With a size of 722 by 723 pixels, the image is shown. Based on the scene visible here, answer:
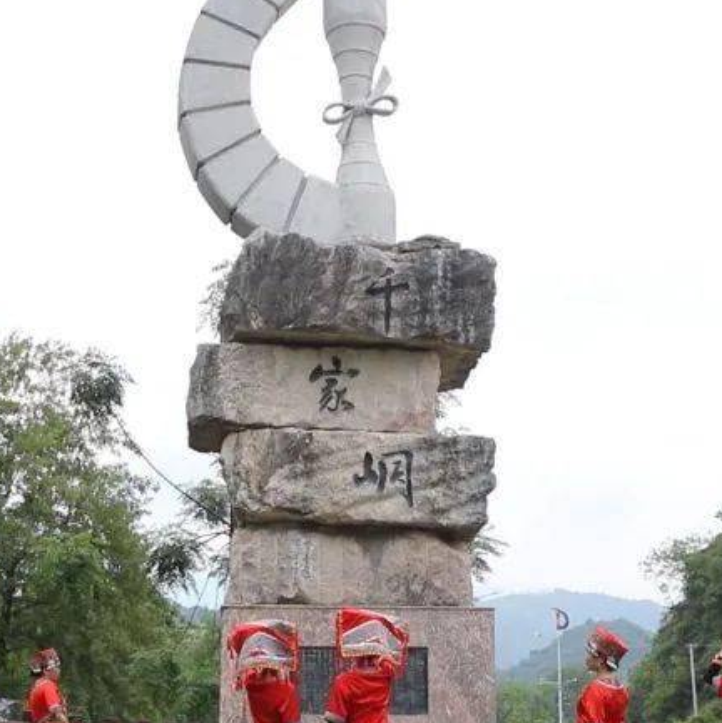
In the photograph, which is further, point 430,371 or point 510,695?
point 510,695

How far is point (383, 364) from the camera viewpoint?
9282 millimetres

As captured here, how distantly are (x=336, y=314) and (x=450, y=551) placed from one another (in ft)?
6.11

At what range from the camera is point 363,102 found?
401 inches

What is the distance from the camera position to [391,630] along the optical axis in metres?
6.61

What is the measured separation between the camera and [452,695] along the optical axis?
334 inches

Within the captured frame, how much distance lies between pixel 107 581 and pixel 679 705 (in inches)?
1078

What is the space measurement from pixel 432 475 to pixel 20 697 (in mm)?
14552

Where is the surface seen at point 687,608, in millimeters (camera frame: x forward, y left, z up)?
(43535, -11130, -8429)

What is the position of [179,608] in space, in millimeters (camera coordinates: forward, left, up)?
(24150, 3377, -4612)

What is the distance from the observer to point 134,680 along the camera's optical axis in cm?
2038

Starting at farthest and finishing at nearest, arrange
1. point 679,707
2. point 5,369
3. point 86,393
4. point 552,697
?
point 552,697 → point 679,707 → point 5,369 → point 86,393

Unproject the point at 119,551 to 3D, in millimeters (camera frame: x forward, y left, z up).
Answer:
(21725, 4037, -3189)

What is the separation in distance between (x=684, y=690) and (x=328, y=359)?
36.2 m

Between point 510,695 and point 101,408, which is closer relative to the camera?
point 510,695

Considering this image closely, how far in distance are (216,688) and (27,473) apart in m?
5.52

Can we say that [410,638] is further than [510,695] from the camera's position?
No

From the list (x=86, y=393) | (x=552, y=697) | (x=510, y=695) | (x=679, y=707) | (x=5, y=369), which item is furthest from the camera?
(x=552, y=697)

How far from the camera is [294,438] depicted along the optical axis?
8.84m

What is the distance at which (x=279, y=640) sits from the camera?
6.75 m

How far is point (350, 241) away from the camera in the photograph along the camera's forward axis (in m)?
9.24

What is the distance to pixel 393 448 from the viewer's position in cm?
896

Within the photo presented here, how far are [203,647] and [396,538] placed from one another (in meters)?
11.5
